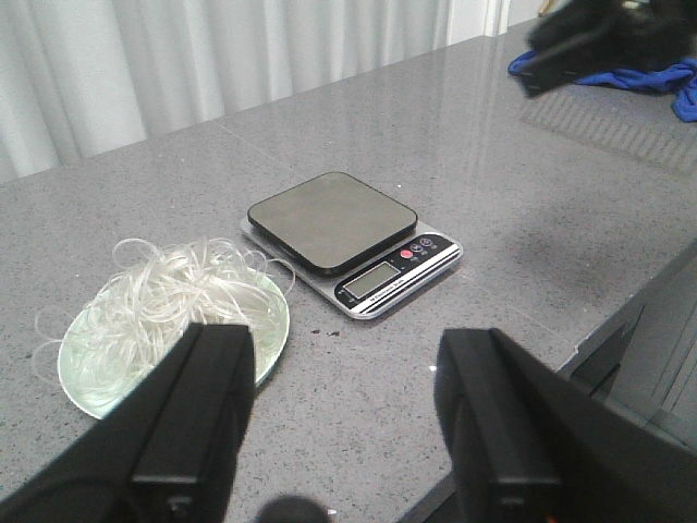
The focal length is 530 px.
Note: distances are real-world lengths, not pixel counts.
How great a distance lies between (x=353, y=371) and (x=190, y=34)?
1.875 feet

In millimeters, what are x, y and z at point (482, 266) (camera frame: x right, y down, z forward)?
(134, 29, 536)

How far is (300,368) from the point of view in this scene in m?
0.43

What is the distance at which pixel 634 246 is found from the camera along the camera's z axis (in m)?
0.56

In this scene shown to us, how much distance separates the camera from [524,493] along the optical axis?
0.08 metres

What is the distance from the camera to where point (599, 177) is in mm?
676

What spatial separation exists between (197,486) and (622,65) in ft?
1.07

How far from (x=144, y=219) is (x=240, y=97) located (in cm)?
34.2

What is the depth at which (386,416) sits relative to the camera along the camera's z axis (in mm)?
397

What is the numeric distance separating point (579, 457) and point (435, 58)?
108.3 cm

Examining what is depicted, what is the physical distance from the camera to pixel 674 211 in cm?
60.9

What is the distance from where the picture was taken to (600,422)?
77mm

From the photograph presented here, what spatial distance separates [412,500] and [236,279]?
0.666 ft

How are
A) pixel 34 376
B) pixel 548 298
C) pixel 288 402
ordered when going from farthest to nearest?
pixel 548 298
pixel 34 376
pixel 288 402

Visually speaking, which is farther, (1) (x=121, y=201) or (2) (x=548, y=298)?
(1) (x=121, y=201)

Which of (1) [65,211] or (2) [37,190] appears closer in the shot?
(1) [65,211]

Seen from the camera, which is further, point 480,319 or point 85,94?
point 85,94

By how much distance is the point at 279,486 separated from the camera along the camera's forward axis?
1.167 ft

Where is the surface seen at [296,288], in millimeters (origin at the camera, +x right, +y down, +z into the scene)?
(-51, 49, 511)

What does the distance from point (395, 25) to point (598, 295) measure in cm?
71.7

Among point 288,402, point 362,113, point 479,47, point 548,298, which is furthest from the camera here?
point 479,47

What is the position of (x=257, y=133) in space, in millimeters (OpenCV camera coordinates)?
(-139, -157, 806)

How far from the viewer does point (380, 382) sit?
1.384 feet
